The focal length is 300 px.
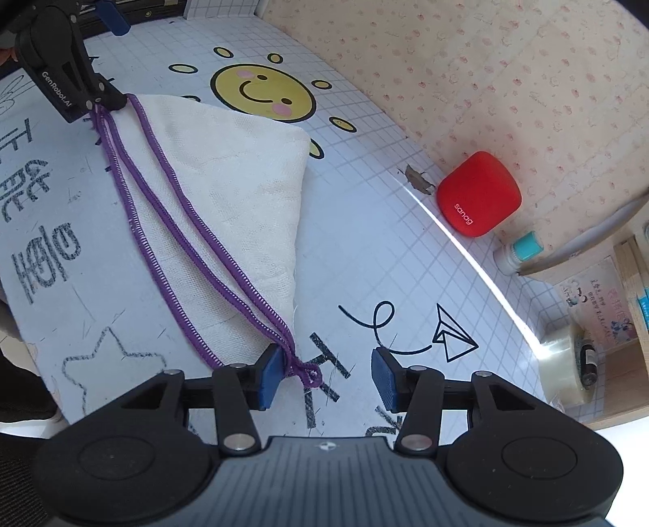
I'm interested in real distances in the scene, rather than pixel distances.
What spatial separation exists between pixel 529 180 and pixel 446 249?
0.475 feet

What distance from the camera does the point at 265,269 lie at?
18.4 centimetres

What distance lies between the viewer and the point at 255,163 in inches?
8.31

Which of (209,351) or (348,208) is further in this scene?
(348,208)

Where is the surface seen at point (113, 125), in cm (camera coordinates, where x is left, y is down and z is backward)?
(16.7, -12.3, -16.9)

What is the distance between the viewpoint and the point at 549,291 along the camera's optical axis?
316 mm

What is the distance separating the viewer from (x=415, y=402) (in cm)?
7.7

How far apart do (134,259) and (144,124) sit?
11.6cm

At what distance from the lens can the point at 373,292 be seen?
0.731 ft

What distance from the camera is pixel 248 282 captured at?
0.172 metres

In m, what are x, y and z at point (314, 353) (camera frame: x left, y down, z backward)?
(0.008, 0.044, -0.183)

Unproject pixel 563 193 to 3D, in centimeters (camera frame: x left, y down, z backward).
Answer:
(-27.6, -10.3, -26.1)

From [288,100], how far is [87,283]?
25.9 cm

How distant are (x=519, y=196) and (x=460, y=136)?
4.29 inches

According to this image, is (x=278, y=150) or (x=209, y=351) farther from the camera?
(x=278, y=150)

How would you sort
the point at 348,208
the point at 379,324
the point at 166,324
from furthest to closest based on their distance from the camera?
1. the point at 348,208
2. the point at 379,324
3. the point at 166,324

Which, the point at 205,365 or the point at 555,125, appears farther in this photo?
the point at 555,125

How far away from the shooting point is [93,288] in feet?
0.444

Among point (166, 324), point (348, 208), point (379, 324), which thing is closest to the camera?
point (166, 324)

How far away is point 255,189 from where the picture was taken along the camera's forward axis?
0.665 feet

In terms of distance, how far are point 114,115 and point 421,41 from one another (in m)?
0.337

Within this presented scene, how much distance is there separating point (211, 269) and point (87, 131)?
167mm

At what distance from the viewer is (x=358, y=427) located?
17.5 cm
